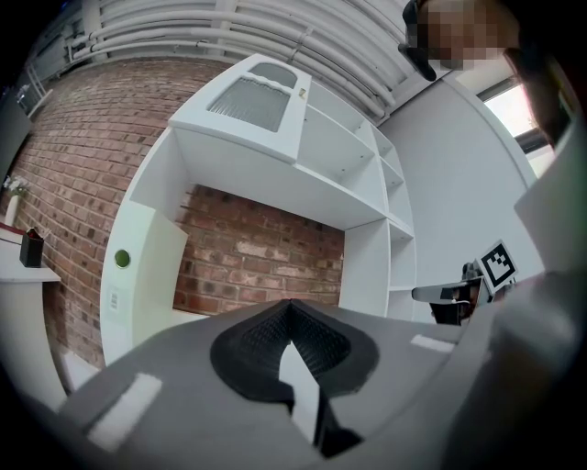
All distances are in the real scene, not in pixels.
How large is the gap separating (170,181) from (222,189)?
189 mm

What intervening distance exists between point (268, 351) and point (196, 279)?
0.488 meters

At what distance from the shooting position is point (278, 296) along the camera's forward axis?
21.46 inches

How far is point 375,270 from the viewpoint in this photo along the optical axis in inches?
17.78

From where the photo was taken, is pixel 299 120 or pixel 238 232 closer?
pixel 299 120

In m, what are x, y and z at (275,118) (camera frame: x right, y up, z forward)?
(-0.037, 0.298, 0.302)

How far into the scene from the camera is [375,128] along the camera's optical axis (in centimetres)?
65.5

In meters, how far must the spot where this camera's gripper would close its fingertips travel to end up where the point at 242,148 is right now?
0.310

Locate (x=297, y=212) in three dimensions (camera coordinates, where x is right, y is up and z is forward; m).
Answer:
(0.032, 0.080, 0.560)

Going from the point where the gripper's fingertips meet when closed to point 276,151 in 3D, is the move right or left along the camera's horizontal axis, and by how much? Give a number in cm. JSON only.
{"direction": "left", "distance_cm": 3.7}

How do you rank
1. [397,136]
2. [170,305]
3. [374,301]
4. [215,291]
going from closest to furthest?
[170,305] → [374,301] → [215,291] → [397,136]

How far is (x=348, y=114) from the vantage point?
0.621 meters

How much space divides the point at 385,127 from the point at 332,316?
192.9cm

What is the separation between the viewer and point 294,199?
0.461 meters

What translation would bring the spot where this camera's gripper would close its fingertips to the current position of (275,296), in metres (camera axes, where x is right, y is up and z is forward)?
(-0.067, -0.216, 0.430)

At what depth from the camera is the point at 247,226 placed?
1.791 feet

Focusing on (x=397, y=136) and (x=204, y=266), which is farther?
(x=397, y=136)

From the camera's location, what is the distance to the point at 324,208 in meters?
0.493

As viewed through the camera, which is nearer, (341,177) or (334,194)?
(334,194)

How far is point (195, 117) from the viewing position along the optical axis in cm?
21.0

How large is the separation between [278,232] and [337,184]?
1.071ft

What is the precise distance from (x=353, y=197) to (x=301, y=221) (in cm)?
30.7

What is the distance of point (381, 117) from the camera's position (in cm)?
104.4

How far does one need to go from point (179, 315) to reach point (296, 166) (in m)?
0.547

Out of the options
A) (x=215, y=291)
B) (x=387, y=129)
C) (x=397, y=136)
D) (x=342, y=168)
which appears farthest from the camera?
(x=387, y=129)

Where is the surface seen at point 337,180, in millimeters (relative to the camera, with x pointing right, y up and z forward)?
(267, 293, 733)

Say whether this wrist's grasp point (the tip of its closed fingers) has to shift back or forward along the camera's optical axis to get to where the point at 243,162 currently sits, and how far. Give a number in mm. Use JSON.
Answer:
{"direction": "forward", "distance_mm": 203}
